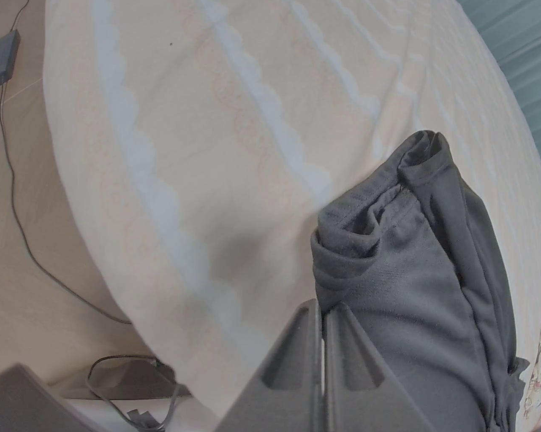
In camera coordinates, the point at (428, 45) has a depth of 220 millimetres.
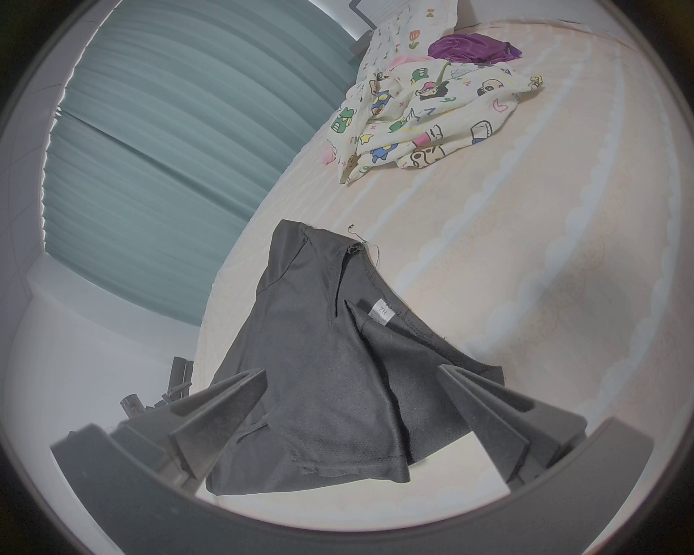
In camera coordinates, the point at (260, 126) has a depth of 1032 millimetres.
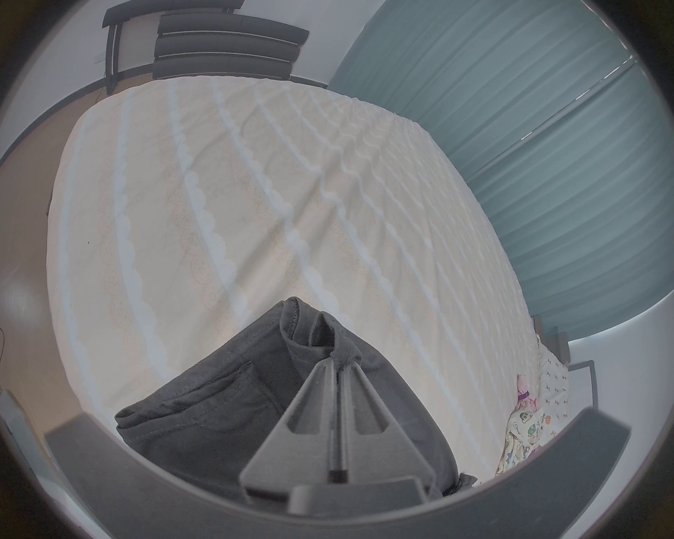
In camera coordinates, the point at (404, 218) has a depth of 309 millimetres.
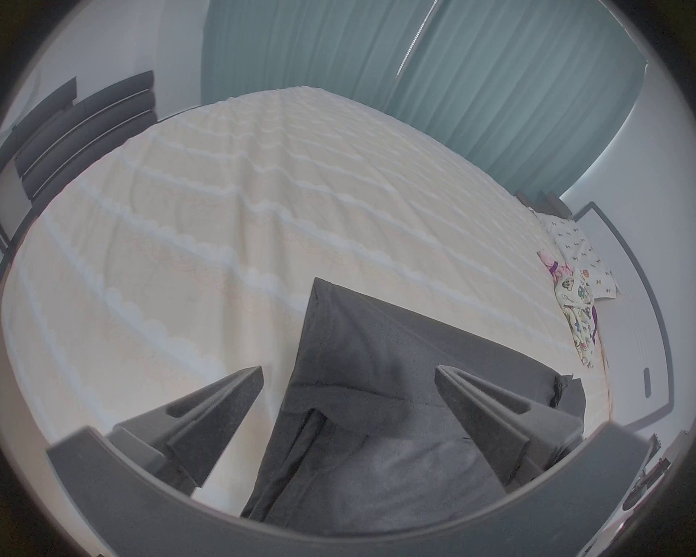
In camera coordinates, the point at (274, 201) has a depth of 194 millimetres.
